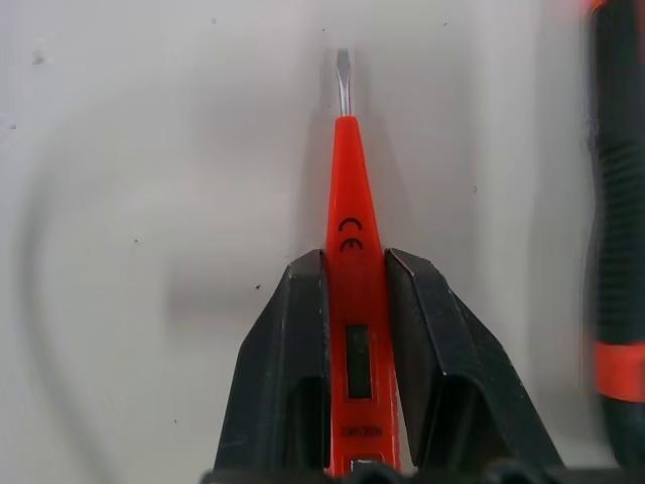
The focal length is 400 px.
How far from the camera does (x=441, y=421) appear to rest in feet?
0.212

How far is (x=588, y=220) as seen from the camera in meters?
0.101

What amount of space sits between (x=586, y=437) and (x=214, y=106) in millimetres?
128

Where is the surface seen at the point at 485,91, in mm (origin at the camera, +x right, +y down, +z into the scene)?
(43, -40, 104)

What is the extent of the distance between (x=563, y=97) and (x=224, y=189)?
3.60 inches

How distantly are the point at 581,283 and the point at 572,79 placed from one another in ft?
0.174

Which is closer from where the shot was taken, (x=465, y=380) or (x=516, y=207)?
(x=465, y=380)

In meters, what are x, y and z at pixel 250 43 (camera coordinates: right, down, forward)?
(-0.019, -0.053, 0.105)

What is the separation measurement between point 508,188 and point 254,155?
0.067 metres

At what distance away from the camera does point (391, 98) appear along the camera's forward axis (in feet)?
0.341

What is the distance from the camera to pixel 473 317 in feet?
0.231

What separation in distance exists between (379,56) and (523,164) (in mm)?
47

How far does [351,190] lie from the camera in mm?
96

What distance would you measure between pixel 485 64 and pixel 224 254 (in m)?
0.085

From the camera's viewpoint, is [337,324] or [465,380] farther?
[337,324]

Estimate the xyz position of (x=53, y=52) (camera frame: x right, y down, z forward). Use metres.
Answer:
(-0.073, -0.052, 0.107)

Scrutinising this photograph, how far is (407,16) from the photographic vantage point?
0.105 meters

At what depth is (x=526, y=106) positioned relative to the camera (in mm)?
103

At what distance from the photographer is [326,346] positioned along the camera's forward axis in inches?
2.56

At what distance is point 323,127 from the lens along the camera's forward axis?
104mm
